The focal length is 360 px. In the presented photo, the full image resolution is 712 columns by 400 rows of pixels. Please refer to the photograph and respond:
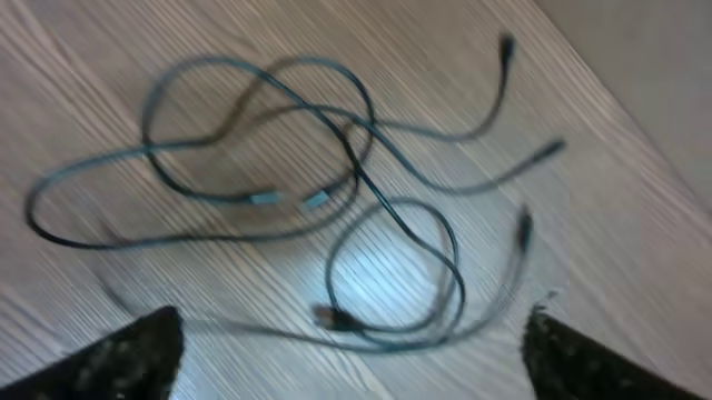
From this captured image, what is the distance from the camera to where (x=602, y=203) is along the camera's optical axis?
1.232ft

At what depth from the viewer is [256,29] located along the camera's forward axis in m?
0.331

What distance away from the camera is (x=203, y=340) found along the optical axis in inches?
12.32

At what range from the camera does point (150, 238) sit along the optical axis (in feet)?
1.016

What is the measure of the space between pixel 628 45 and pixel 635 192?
0.500 ft

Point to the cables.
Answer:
(358, 167)

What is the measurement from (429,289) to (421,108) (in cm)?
17.5

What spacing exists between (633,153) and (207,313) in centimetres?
45.8

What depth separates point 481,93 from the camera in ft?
1.184

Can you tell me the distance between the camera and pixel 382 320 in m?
0.336

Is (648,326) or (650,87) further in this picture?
(648,326)

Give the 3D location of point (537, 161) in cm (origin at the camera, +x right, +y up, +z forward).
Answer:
(18.4, 4.0, 36.7)

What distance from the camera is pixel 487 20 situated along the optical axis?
365 mm

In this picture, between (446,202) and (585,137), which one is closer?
(446,202)

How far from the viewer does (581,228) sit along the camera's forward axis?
1.216 ft

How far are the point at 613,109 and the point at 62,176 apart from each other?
53.3 cm

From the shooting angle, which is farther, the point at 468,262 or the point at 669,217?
the point at 669,217

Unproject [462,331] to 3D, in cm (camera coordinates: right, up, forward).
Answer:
(10.1, -12.6, 34.7)
